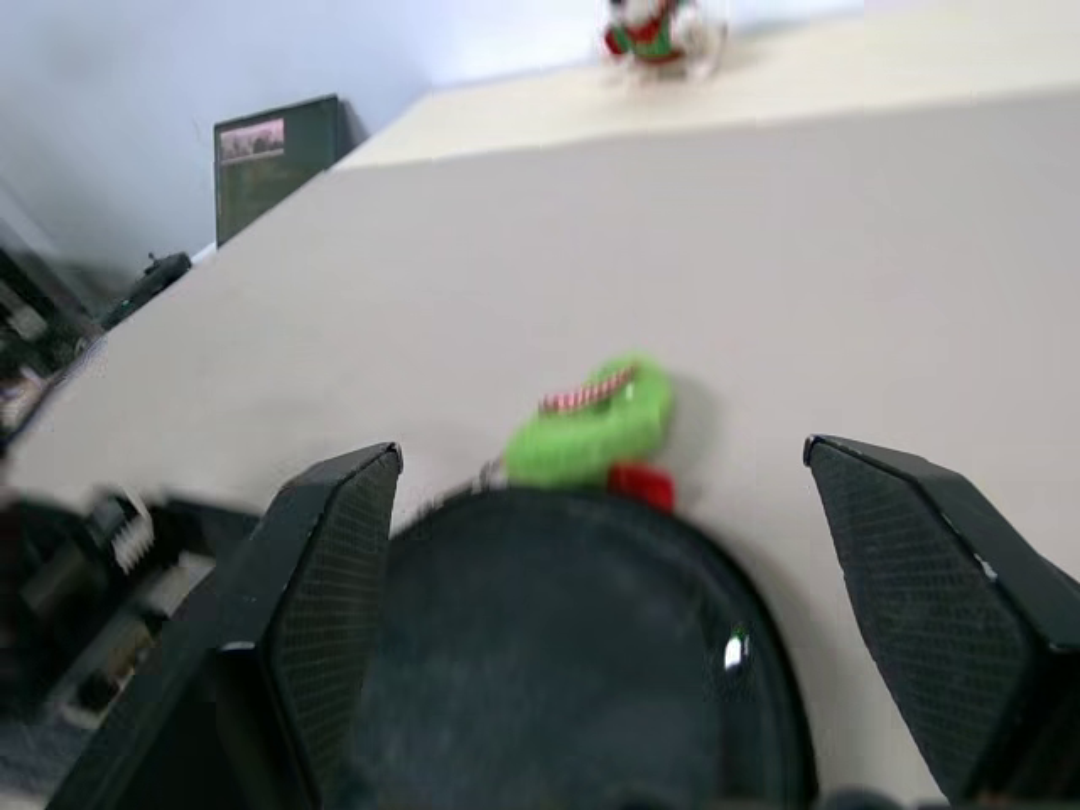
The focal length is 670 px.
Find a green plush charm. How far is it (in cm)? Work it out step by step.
Location: (604, 422)
Endpoints: (509, 478), (671, 384)
Apparent size = √((671 − 509)² + (478 − 384)²) = 187 px
Actual size ≈ 7.1 cm
Distance from the camera = focal length × actual size / apparent size = 670 × 7.1 / 187 = 25.4 cm
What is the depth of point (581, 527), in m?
0.226
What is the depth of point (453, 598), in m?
0.227
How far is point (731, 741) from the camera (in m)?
0.164
